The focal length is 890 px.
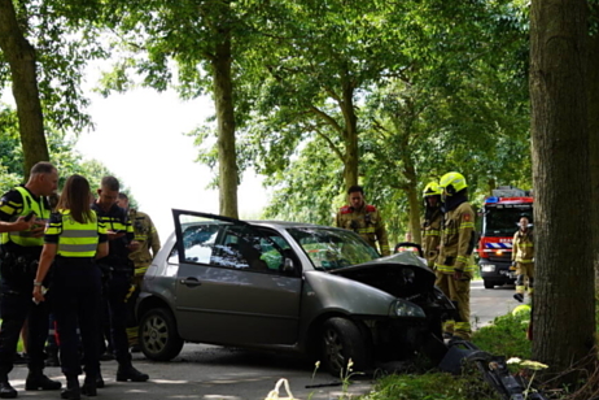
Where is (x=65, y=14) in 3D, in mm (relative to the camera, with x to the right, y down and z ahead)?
(-4327, -3387, 16807)

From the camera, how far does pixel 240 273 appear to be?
962cm

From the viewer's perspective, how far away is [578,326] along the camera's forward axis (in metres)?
6.92

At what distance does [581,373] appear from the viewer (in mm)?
6632

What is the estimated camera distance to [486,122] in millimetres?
27382

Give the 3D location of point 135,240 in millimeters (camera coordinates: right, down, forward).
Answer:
(-1974, 499, 10688)

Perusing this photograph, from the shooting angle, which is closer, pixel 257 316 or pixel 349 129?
pixel 257 316

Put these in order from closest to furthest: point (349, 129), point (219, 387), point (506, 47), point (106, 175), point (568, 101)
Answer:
1. point (568, 101)
2. point (219, 387)
3. point (106, 175)
4. point (506, 47)
5. point (349, 129)

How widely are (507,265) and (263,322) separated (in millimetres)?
22183

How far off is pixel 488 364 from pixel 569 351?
639 mm

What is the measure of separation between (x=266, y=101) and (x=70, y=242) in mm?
16875

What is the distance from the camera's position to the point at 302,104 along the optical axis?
24923 millimetres

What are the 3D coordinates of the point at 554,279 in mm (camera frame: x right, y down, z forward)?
(2003, 630, 6939)

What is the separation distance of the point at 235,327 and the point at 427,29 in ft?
30.2

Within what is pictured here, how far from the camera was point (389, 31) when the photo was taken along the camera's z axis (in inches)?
754

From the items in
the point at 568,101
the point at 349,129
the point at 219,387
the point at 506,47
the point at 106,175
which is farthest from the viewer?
the point at 349,129

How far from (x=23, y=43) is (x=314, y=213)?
2046cm

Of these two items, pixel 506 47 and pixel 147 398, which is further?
pixel 506 47

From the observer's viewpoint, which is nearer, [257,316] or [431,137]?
[257,316]

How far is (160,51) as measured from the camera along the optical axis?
1696 centimetres

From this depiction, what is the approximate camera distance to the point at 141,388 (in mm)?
8361

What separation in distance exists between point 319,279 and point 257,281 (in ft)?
2.71

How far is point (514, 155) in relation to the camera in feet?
95.3
